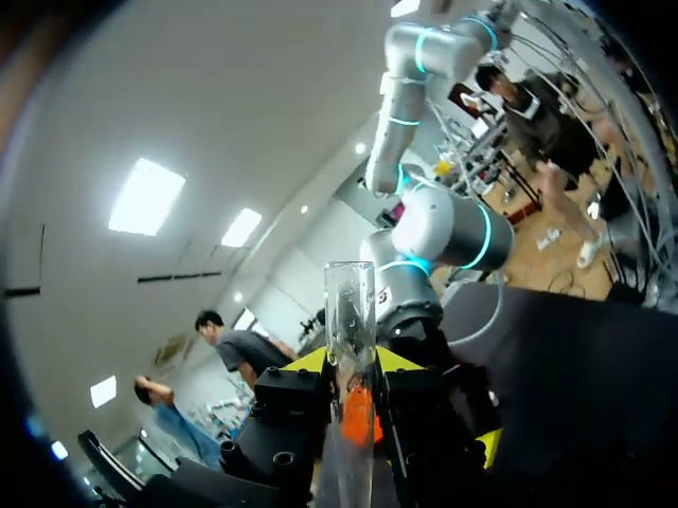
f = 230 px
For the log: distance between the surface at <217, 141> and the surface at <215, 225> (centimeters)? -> Straight line: 116.9 centimeters.
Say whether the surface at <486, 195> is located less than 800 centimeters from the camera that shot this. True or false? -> True
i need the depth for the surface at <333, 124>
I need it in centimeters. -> The surface at <333, 124> sits about 302.6 centimeters away.
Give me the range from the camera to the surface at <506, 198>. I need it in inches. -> It's roughly 97.1 inches from the lens.
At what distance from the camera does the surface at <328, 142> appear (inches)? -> Somewhere near 134.2 inches.
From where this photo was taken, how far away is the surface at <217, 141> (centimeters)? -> About 154.0 centimeters from the camera.
